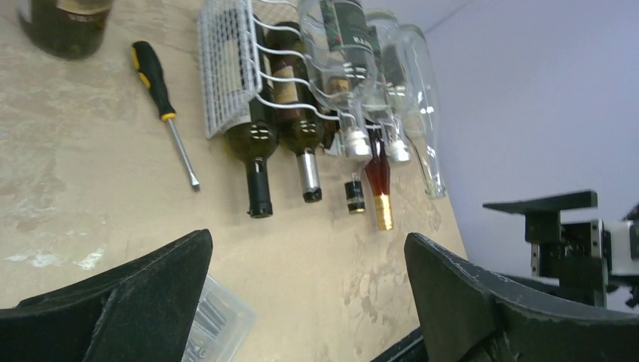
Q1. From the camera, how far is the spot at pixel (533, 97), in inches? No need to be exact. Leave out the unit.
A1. 30

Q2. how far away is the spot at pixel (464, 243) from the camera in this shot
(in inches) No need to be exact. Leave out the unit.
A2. 35

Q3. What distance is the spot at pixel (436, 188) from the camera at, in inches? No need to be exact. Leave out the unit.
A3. 21

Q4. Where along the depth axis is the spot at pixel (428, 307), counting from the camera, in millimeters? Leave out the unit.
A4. 114

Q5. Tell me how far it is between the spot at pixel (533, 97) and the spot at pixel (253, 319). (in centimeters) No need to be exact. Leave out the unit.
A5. 77

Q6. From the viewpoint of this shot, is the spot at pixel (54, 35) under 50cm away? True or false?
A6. true

